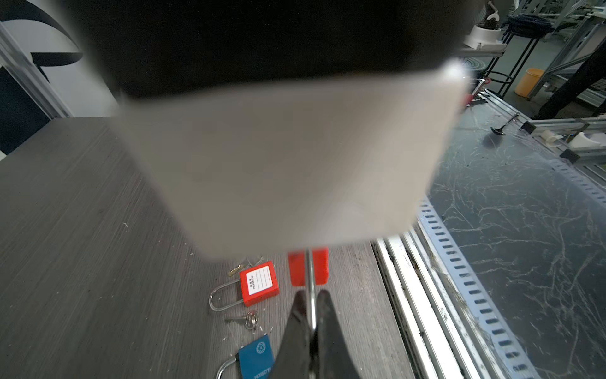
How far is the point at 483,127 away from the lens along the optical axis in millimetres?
575

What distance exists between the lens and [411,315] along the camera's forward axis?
278 millimetres

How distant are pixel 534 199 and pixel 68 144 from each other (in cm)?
98.6

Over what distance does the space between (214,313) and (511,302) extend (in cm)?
39.5

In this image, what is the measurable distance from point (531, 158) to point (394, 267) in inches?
17.94

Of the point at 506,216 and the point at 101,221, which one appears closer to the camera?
the point at 101,221

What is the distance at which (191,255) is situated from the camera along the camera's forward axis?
12.47 inches

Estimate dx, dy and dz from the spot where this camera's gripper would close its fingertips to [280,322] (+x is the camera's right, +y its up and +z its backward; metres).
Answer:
(-0.038, -0.115, -0.171)

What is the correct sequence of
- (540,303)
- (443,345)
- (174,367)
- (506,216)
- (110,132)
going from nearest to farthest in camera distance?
(174,367), (443,345), (540,303), (506,216), (110,132)

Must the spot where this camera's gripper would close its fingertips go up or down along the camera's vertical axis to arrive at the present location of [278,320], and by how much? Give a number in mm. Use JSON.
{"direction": "down", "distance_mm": 113}

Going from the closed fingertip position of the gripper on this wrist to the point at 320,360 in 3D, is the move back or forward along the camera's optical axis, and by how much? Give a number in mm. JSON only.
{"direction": "back", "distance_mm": 34}

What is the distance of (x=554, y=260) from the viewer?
329 mm

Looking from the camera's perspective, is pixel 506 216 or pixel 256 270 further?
pixel 506 216

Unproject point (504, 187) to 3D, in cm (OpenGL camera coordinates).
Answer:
(39.1, -1.3, -42.8)

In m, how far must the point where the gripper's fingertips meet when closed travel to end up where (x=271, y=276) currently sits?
0.21

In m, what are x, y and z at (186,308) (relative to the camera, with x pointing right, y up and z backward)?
(-0.160, -0.153, -0.271)

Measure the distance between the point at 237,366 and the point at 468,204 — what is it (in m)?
0.44

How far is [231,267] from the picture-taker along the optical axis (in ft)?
1.01

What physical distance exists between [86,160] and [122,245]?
0.837 feet

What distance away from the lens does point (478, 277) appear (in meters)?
0.31

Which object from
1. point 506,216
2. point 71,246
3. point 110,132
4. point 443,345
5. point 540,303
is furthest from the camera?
point 110,132

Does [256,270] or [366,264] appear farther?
[366,264]

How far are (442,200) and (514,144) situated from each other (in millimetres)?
318

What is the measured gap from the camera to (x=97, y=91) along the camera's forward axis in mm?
570

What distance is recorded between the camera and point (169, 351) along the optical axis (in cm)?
24.3

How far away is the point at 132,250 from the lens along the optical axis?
12.53 inches

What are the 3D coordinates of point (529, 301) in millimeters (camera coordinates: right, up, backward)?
(298, -155, -288)
